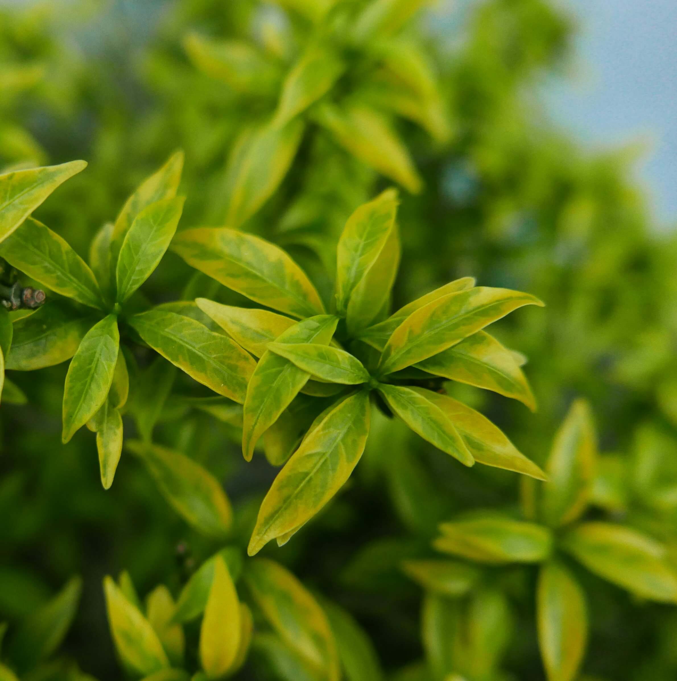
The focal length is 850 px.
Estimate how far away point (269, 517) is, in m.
0.177
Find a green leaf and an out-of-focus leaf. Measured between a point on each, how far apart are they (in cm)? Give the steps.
Green leaf: at (448, 324), depth ≈ 18.6 cm
Out-of-focus leaf: at (251, 269), depth ≈ 20.0 cm
Offset in the image plane ≈ 4.7 cm
Depth offset = 20.0 - 18.6 = 1.4 cm
Total distance = sqrt(offset in the image plane^2 + depth offset^2) = sqrt(4.7^2 + 1.4^2) = 4.9 cm
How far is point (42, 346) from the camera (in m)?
0.194
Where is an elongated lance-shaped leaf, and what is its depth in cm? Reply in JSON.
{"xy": [314, 471], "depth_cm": 17.8}
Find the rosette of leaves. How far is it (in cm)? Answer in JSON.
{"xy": [374, 366], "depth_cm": 19.4}
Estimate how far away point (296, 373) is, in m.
0.179
